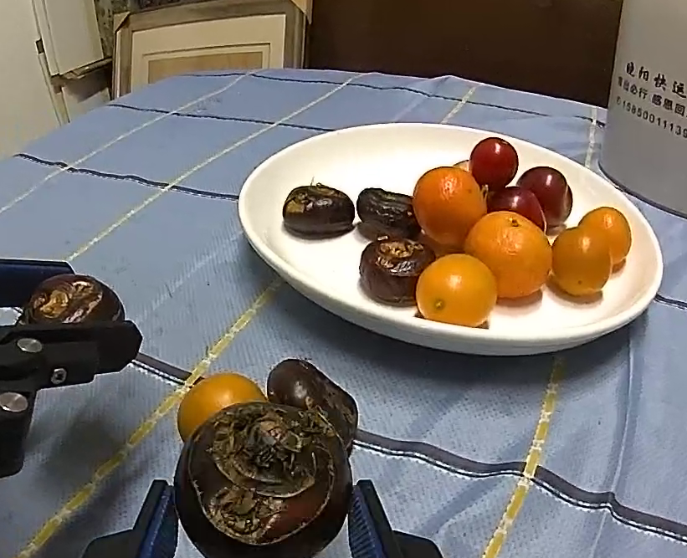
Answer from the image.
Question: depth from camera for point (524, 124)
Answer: 52.8 cm.

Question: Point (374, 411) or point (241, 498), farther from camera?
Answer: Point (374, 411).

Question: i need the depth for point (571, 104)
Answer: 59.2 cm.

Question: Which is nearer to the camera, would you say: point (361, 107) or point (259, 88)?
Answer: Point (361, 107).

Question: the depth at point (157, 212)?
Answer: 37.2 cm.

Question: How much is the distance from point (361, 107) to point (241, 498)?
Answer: 52.5 cm.

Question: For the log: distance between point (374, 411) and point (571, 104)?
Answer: 55.1 cm.

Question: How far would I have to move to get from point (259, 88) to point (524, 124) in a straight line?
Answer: 33.9 cm.

